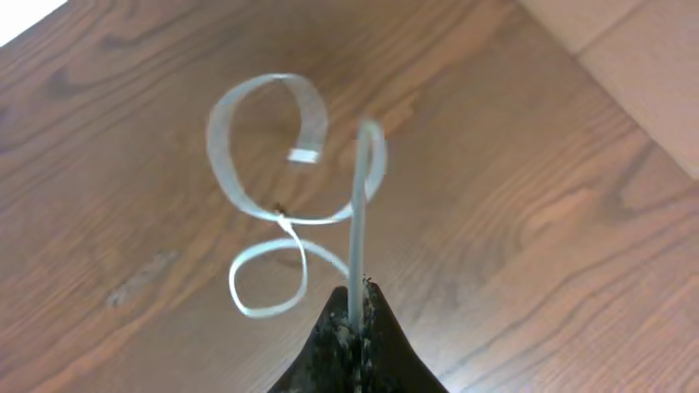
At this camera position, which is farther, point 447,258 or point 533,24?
point 533,24

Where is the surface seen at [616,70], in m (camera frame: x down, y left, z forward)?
(-0.125, -0.272, 0.353)

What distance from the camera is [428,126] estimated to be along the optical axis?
0.375 metres

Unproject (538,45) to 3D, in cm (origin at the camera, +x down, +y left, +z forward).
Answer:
(-16.4, -21.1, 38.5)

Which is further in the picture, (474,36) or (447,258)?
(474,36)

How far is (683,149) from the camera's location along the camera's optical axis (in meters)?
0.352

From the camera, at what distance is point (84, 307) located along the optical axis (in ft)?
1.160

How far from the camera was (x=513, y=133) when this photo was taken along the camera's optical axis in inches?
14.65

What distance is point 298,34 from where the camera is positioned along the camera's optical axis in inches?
15.37

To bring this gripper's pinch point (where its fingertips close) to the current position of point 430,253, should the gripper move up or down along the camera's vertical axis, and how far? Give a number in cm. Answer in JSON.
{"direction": "down", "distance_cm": 2.5}

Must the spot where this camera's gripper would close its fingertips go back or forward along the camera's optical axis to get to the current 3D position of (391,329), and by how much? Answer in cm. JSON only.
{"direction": "back", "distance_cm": 2.5}

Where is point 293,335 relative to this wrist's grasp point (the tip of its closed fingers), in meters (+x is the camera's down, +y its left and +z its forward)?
(0.104, 0.052, 0.254)

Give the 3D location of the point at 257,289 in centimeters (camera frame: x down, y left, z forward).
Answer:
(9.5, 8.9, 35.5)

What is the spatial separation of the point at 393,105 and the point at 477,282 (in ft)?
0.661

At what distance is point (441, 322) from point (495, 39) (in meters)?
0.307

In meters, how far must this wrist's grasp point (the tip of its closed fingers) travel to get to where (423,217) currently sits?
0.279

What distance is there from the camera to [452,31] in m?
0.389

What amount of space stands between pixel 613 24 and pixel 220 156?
1.328ft

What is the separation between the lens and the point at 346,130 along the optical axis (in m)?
0.375

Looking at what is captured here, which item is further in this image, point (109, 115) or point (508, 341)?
point (109, 115)

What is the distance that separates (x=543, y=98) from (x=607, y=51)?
6.9 centimetres

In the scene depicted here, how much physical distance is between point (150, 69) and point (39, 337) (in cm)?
29.7

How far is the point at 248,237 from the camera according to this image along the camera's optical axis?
0.362 meters

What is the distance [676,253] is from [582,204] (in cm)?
10.3

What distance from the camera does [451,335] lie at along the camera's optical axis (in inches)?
13.63
